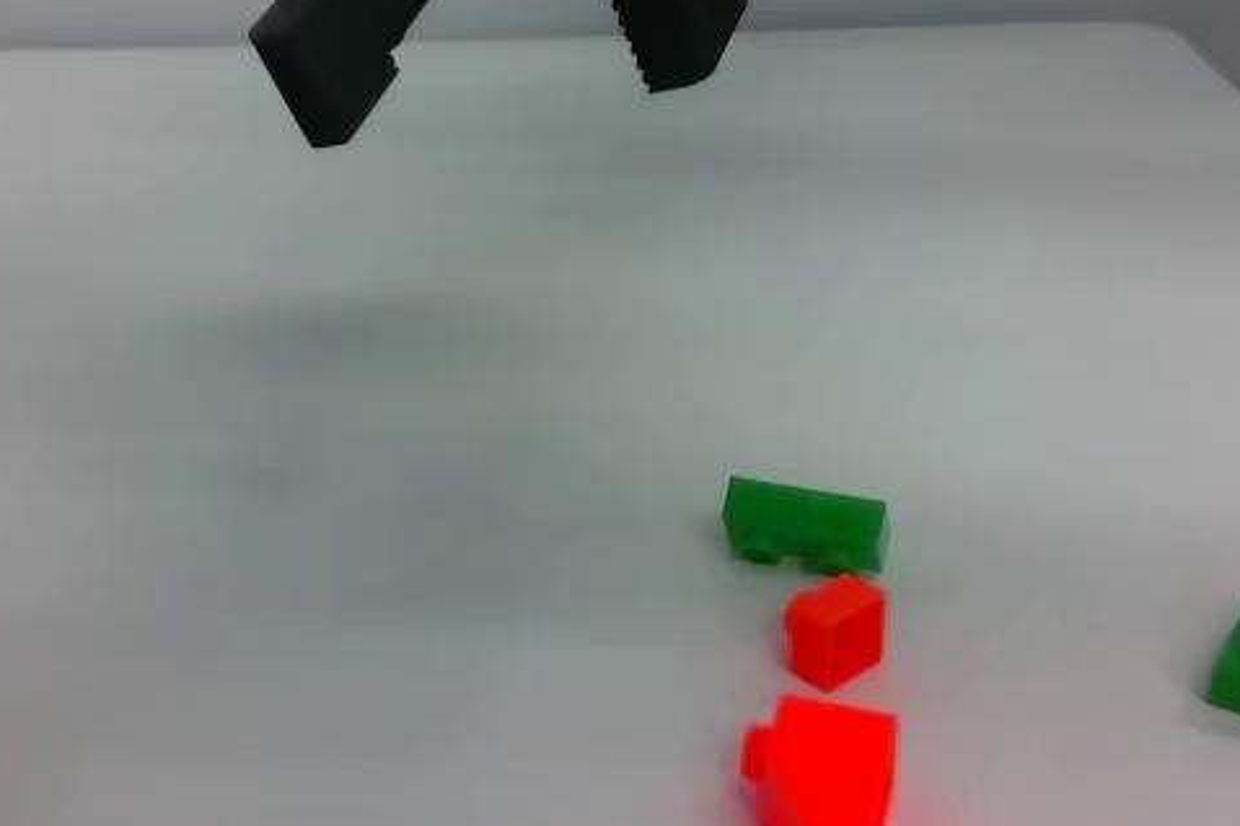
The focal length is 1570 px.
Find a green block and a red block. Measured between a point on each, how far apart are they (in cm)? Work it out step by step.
Green block: pixel (806, 519), depth ≈ 32.0 cm
Red block: pixel (827, 780), depth ≈ 25.1 cm
Gap across the image ≈ 3.8 cm
Depth gap = 32.0 − 25.1 = 6.9 cm
Straight-line distance = √(gap across the image² + depth gap²) = √(3.8² + 6.9²) = 7.9 cm
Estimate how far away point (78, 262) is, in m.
0.51
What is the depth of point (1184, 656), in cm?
29.6
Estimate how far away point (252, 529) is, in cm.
35.4
